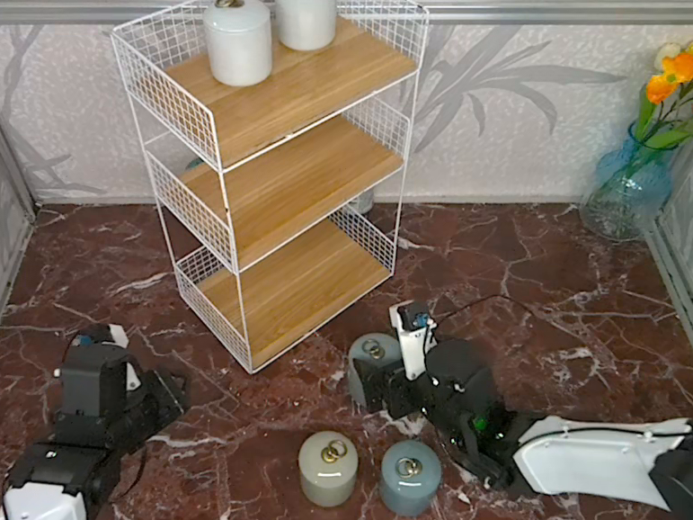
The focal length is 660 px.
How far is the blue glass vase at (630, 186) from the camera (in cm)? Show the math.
Real size ≈ 19.9 cm
Endpoints: (604, 238), (656, 135)
Size in pixels = √((656 - 604)² + (238 - 135)²) = 115 px
Distance from the camera = focal length · real size / size in pixels = 660 · 19.9 / 115 = 114.2 cm
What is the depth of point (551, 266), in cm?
115.1
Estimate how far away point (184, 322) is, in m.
1.060
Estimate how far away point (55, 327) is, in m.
1.064
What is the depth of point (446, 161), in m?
1.219
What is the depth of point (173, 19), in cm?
77.7
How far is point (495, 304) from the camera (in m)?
1.092
